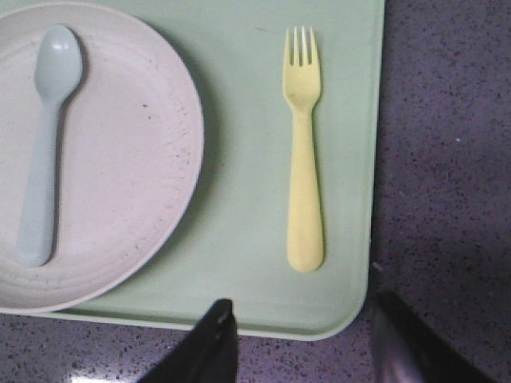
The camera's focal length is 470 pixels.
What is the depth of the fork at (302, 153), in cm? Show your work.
True size ≈ 16.6 cm
Opposite edges: (300, 29), (305, 272)
Size in pixels = √((305 - 300)² + (272 - 29)²) = 243 px
Distance from the camera = focal length · true size / size in pixels = 470 · 16.6 / 243 = 32.1 cm
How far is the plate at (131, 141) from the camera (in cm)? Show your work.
True size ≈ 18.3 cm
Opposite edges: (101, 7), (101, 293)
Size in pixels = 293 - 7 = 286 px
Distance from the camera = focal length · true size / size in pixels = 470 · 18.3 / 286 = 30.1 cm
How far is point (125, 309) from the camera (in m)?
0.288
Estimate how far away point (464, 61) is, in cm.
31.5
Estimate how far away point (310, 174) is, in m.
0.295
